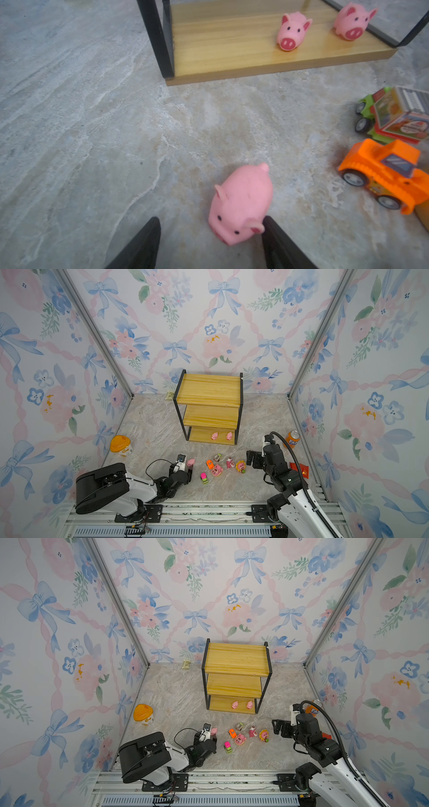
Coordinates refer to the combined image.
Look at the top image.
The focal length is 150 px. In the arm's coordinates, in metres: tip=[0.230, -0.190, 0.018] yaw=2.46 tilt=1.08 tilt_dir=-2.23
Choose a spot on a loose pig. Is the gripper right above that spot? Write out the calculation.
Loose pig: at (241, 204)
Where the gripper would land: (210, 224)
Error right in the picture: about 0.018 m
Error up in the picture: about 0.008 m
Picture right, in the arm's axes = (cos(yaw), sin(yaw)) = (cos(2.46), sin(2.46)) = (-0.777, 0.630)
Picture up, in the arm's axes = (-sin(yaw), cos(yaw)) = (-0.630, -0.777)
Move = error right * picture right + error up * picture up = 0.018 * (-0.777, 0.630) + 0.008 * (-0.630, -0.777) = (-0.019, 0.005) m
Target = tip + move = (0.230, -0.190) + (-0.019, 0.005) = (0.211, -0.185) m
Length of the move = sqrt((-0.019)^2 + 0.005^2) = 0.01965 m
Lined up (within 0.02 m)? 0.01965 < 0.02, so yes
